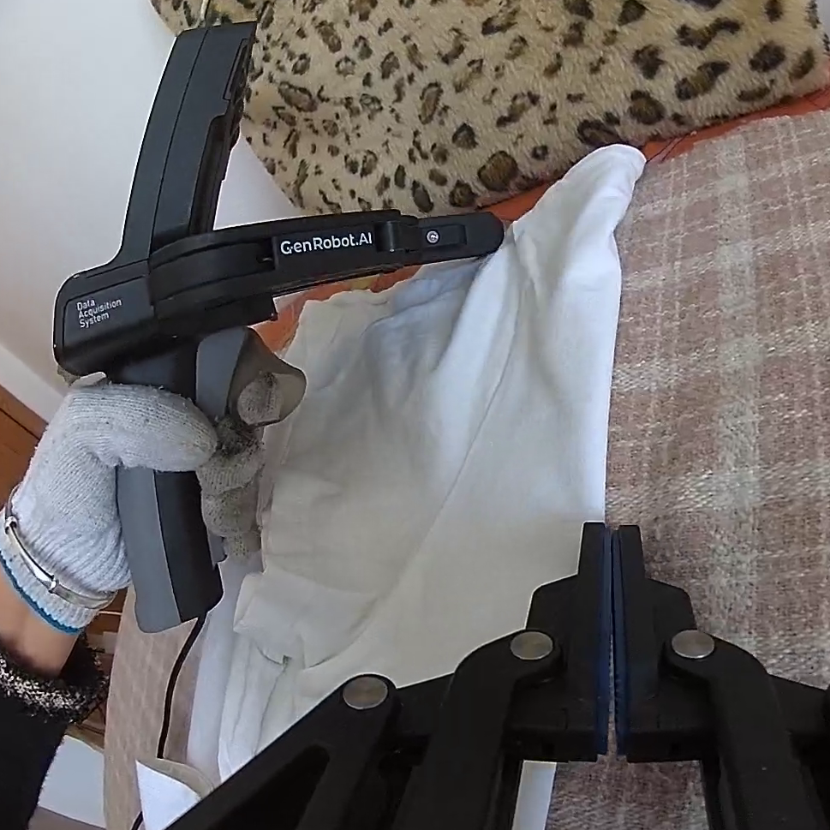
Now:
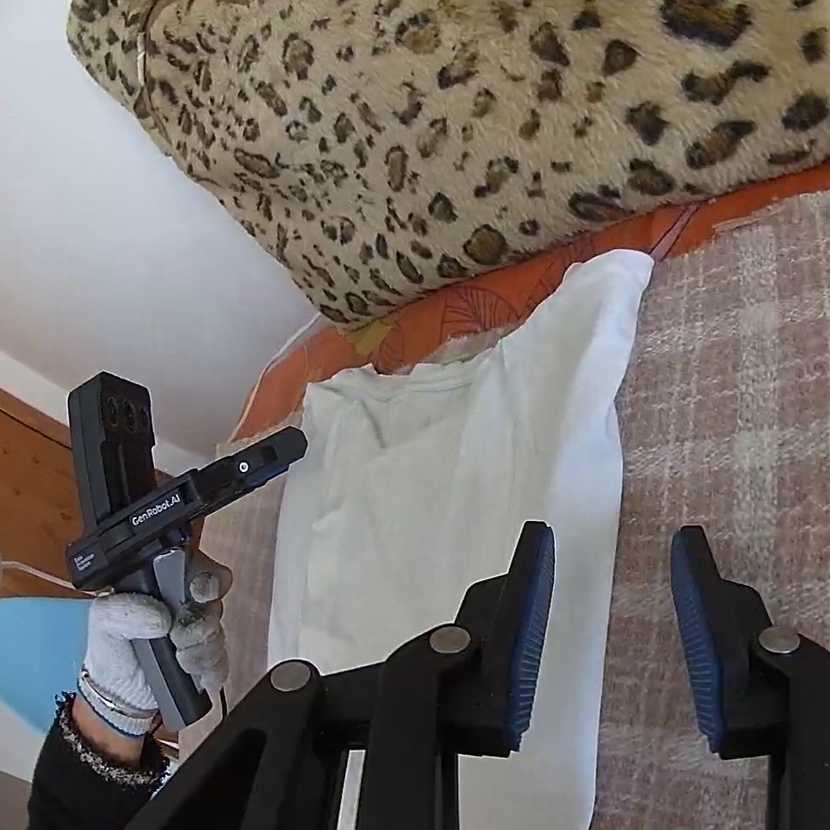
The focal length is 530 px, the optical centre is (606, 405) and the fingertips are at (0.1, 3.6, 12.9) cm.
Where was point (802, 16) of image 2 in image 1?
out of view
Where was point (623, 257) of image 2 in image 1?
[621, 147]
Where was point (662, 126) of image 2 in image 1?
[659, 64]
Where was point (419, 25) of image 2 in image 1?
out of view
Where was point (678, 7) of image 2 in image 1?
out of view
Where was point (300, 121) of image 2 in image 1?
[351, 57]
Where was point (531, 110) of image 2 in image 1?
[556, 54]
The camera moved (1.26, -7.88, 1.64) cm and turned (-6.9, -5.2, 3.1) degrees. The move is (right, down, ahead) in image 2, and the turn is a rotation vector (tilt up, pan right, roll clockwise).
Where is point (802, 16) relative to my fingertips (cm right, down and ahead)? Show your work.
Same point in image 1: out of view, so can't triangulate
Depth by eye ≈ 11.4 cm
Right of the camera ≈ 5.6 cm
Down from the camera ≈ -11.2 cm
Offset = (right, down, depth) - fingertips = (5.6, -11.2, 11.4) - (0.1, 3.6, 12.9) = (5.5, -14.8, -1.5) cm
Would closing now pinch that exact spot? no
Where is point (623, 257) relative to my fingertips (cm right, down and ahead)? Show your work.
Same point in image 1: (621, 147)
Lens distortion: too large to triangulate
Depth by eye ≈ 16.4 cm
Right of the camera = (x - centre x) × depth / focal length = (623 - 606) × 16.4 / 530 = 0.5 cm
Down from the camera = (y - centre y) × depth / focal length = (257 - 405) × 16.4 / 530 = -4.6 cm
Offset = (right, down, depth) - fingertips = (0.5, -4.6, 16.4) - (0.1, 3.6, 12.9) = (0.4, -8.2, 3.5) cm
Would closing now pinch that exact spot? no
